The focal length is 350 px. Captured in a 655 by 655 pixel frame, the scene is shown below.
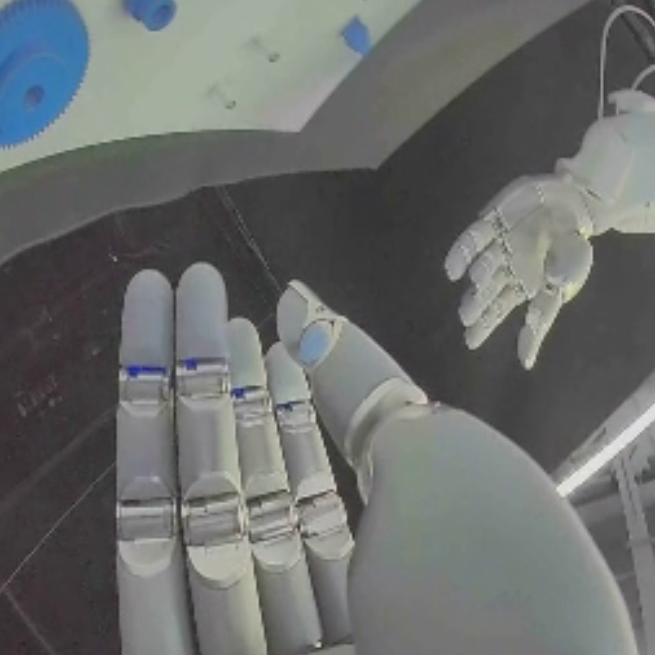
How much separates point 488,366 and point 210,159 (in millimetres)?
917

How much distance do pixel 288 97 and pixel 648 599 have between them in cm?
260.3

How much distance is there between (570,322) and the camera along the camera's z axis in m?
0.925

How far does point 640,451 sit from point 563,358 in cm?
272.4

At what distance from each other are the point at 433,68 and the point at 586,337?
0.877m

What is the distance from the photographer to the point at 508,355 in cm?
96.5

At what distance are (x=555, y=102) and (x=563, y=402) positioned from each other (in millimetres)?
753

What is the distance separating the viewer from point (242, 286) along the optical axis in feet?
2.624

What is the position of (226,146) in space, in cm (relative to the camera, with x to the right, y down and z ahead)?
(-9.7, -14.0, 32.1)

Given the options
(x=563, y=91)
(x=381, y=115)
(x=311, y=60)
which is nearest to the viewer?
(x=311, y=60)

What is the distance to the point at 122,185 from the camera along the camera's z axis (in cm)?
24.7

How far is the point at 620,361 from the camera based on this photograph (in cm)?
93.8

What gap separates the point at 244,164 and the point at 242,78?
5.00 inches

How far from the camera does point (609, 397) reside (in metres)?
0.961

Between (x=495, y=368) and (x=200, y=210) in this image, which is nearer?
(x=200, y=210)

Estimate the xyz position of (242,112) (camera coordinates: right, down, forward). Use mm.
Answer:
(-77, -153, 294)

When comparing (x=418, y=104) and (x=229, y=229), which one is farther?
(x=229, y=229)

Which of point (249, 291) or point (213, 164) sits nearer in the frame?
point (213, 164)

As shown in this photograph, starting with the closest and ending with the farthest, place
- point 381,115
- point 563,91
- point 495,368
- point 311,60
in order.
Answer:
point 311,60, point 381,115, point 563,91, point 495,368

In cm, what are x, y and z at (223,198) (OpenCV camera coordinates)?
(-23.8, -24.2, 79.0)

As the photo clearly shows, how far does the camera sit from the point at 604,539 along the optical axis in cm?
188.3

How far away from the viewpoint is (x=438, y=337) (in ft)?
3.204

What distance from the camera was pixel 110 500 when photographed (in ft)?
1.901
